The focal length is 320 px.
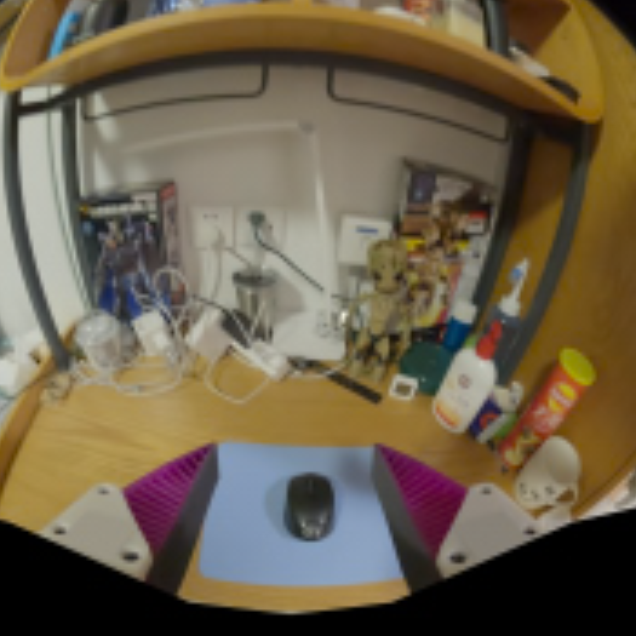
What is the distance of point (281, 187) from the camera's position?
1.792ft

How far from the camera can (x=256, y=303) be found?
1.844 feet

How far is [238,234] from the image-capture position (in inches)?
23.11

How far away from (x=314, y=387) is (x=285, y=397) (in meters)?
0.06

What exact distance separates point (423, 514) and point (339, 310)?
0.55m

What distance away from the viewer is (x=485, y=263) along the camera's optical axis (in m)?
0.59

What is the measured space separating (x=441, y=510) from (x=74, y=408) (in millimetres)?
582

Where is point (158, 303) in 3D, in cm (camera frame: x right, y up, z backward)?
(-31.9, 3.1, -58.2)

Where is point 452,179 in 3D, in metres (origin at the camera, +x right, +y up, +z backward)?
(0.235, 0.236, -0.474)

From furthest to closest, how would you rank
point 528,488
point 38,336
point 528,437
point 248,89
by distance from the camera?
point 38,336
point 248,89
point 528,437
point 528,488

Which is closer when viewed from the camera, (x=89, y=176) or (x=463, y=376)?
(x=463, y=376)

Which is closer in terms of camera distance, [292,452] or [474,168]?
[292,452]

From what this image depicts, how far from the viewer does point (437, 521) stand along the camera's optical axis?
0.08 metres

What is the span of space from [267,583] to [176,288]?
1.815 ft

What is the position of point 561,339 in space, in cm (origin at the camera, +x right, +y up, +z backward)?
(42.0, -3.3, -42.0)

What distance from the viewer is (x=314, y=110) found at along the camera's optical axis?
0.47 m

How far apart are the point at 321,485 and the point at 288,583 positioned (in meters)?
0.14

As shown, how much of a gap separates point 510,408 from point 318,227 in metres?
0.51

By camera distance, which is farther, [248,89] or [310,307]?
[310,307]

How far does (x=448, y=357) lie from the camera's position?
59.5 cm

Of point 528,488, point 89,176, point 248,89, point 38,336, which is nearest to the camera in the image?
point 528,488

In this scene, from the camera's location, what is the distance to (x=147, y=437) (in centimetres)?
41.1

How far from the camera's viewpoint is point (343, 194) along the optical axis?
559 millimetres
